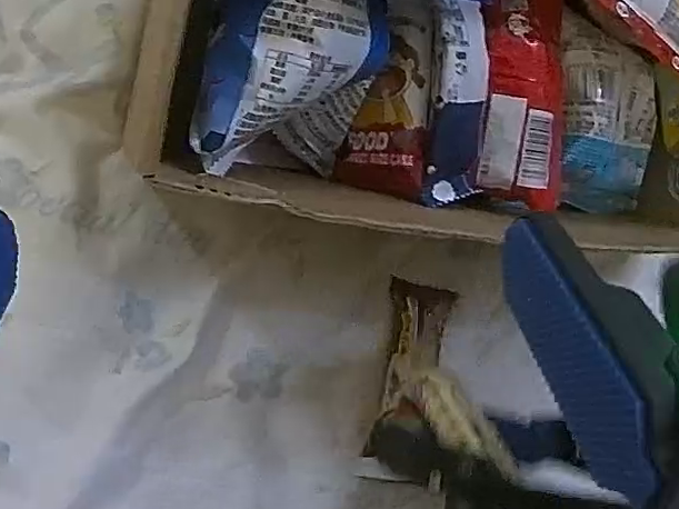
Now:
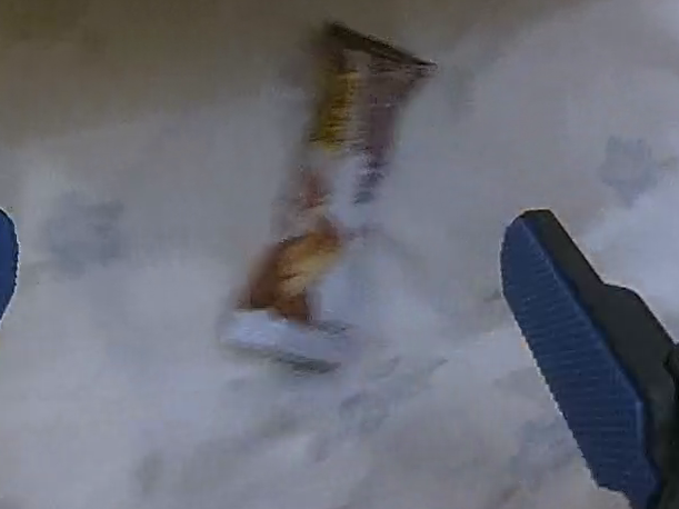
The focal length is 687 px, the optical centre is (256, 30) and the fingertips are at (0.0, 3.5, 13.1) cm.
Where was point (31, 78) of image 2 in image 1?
[254, 271]
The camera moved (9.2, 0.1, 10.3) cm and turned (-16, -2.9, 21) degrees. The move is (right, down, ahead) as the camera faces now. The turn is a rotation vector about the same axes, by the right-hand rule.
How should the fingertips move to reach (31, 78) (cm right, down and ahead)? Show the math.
Same point in image 1: (254, 271)
Lens distortion: small
Without the rotation = (254, 271) rotated by (16, 2.9, -21) degrees = (336, 54)
Disparity in x = 336 - 31 = 305 px
Pixels from centre = 336 - 256 = 80 px
Depth = (focal length × move right - pixels from centre × move ahead) / disparity = (687 × 9.2 - 80 × 10.3) / 305 = (6320.4 - 824) / 305 = 5496.4 / 305 = 18.0 cm
Right of the camera ≈ -6.1 cm
Down from the camera ≈ 1.3 cm
Offset = (right, down, depth) - fingertips = (-6.1, 1.3, 18.0) - (0.0, 3.5, 13.1) = (-6.1, -2.2, 4.9) cm
Would the fingertips close on that exact spot? no
